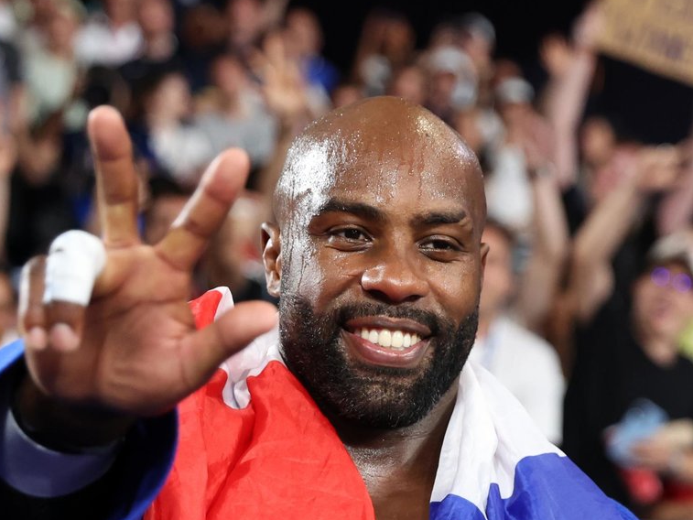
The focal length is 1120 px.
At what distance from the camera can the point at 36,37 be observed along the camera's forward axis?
5.42 metres

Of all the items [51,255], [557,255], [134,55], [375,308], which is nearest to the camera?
[51,255]

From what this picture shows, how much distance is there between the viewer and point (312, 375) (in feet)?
5.73

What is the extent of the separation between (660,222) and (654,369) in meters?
1.65

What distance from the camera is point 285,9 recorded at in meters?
8.22

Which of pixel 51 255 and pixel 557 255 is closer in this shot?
pixel 51 255

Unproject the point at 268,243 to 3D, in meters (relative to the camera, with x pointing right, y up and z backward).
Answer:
(-0.14, 0.03, -1.97)

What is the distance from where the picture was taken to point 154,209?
13.3ft

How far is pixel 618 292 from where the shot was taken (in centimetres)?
480

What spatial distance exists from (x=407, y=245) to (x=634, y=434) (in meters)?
2.29

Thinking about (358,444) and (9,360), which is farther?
(358,444)

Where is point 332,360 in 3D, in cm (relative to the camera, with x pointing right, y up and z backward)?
(-2, -15, -171)

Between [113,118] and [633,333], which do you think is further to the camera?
[633,333]

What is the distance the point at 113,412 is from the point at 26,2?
4869 mm

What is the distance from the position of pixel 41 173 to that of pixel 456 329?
330cm

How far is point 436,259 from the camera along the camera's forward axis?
1.77 metres

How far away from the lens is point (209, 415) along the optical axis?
5.22 ft

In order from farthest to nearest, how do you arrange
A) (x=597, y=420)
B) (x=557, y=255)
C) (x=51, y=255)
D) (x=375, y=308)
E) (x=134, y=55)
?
(x=134, y=55)
(x=557, y=255)
(x=597, y=420)
(x=375, y=308)
(x=51, y=255)

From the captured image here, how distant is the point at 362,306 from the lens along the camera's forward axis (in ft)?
5.57

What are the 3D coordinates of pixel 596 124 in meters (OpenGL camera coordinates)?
(1.34, 0.72, -6.02)

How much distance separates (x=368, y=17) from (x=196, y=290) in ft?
15.8

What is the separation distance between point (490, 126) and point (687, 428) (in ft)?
9.76

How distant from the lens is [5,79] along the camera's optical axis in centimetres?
488
